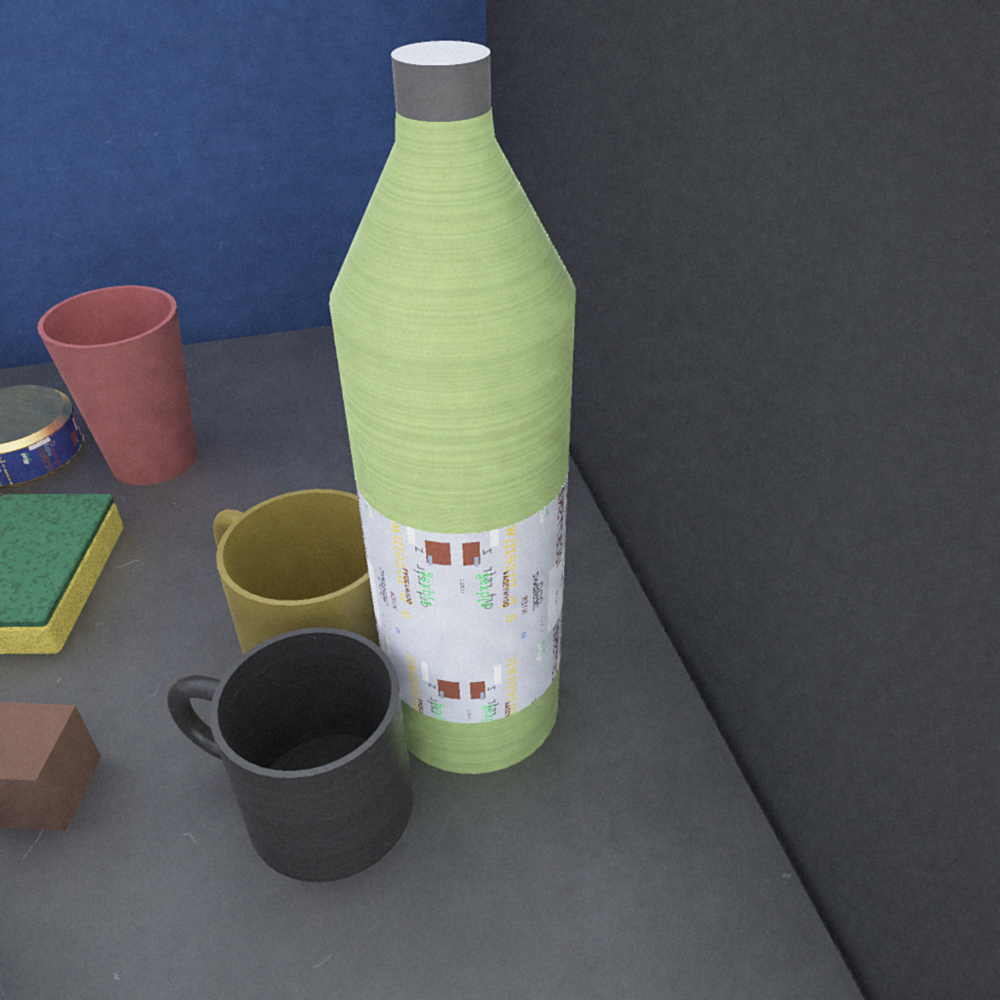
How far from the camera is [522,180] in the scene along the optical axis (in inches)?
25.85

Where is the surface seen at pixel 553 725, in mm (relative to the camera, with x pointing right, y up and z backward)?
(27, -115, -455)

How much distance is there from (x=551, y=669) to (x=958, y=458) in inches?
8.47

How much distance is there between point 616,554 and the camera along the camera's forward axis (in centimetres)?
55.3

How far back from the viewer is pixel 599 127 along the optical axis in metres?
0.488

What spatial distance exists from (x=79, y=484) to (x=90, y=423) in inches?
2.20

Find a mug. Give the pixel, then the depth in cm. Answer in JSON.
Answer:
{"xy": [306, 726], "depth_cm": 43.8}

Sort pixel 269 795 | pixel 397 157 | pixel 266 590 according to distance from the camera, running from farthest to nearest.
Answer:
pixel 266 590 > pixel 269 795 > pixel 397 157

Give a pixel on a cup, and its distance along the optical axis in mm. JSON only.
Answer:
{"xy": [126, 378], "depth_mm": 553}

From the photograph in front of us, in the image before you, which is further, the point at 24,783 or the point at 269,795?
the point at 24,783

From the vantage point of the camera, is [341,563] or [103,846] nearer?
[103,846]

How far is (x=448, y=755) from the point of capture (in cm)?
42.7

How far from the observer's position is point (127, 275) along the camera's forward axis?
0.730m

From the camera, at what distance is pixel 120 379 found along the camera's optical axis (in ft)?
1.811

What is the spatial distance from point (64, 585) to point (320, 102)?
413 mm

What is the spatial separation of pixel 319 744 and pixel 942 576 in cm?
29.9

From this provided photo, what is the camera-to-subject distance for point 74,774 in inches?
16.52

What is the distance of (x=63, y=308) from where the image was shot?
57.9 centimetres

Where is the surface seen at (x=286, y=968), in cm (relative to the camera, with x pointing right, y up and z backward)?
(-8.7, -19.1, -36.4)
